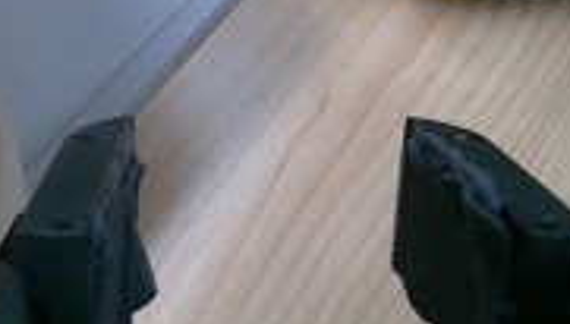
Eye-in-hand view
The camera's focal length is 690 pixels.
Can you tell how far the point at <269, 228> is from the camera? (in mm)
233 mm.
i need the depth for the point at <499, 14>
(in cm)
31 cm.
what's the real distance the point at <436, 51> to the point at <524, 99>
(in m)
0.04 m.
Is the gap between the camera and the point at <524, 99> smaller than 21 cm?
No.
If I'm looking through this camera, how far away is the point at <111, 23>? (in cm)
24 cm.
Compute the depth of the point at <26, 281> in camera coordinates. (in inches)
3 in.
